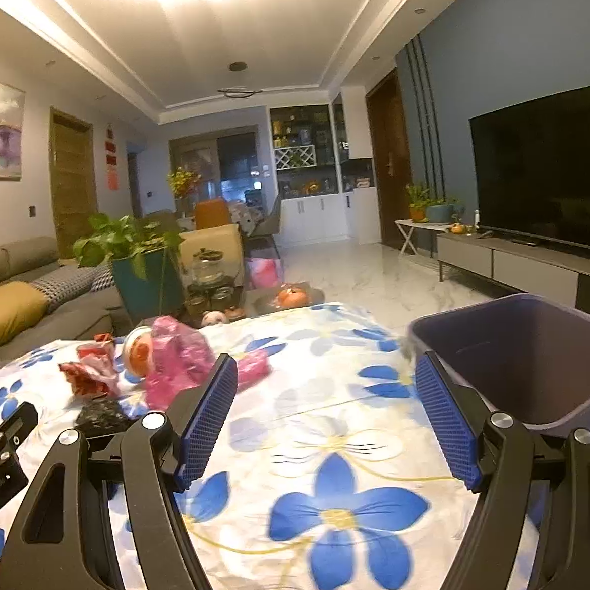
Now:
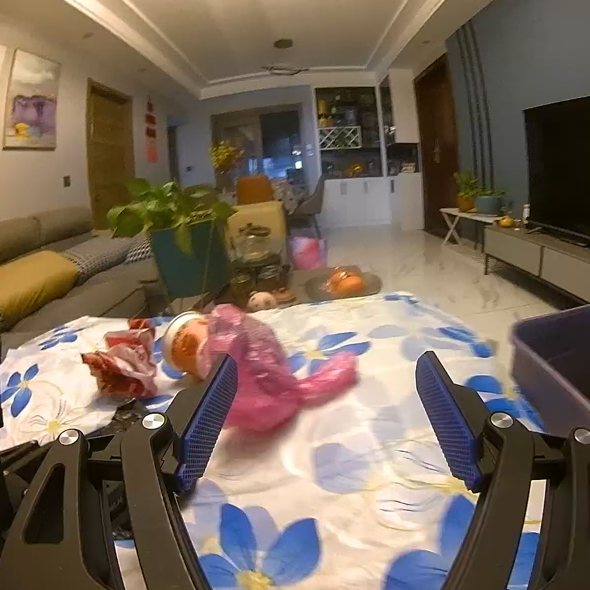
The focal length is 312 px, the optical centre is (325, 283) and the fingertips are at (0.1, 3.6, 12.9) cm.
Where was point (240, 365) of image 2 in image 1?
[176, 361]
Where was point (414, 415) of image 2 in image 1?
[308, 394]
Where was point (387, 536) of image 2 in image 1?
[274, 481]
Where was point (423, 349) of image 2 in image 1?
[331, 347]
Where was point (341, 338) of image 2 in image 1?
[264, 342]
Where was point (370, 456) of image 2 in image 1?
[268, 425]
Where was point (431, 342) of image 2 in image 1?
[339, 341]
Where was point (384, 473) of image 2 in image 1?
[277, 436]
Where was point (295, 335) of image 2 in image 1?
[231, 343]
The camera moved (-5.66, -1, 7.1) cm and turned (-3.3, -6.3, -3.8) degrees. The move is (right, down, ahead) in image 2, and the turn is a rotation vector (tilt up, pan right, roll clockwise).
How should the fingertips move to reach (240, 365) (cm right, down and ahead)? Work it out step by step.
Match in image 1: (176, 361)
Lens distortion: too large to triangulate
Estimated depth ~ 21.5 cm
Right of the camera ~ -6.1 cm
Down from the camera ~ 5.9 cm
From the fingertips = (right, down, depth) - fingertips = (-6.1, 5.9, 21.5) - (0.1, 3.6, 12.9) = (-6.2, 2.3, 8.6) cm
Would closing now pinch that exact spot? no
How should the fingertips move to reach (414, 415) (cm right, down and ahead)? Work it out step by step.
Match in image 1: (308, 394)
Lens distortion: too large to triangulate
Estimated depth ~ 20.7 cm
Right of the camera ~ 6.5 cm
Down from the camera ~ 9.6 cm
From the fingertips = (right, down, depth) - fingertips = (6.5, 9.6, 20.7) - (0.1, 3.6, 12.9) = (6.4, 6.0, 7.8) cm
Would closing now pinch that exact spot? no
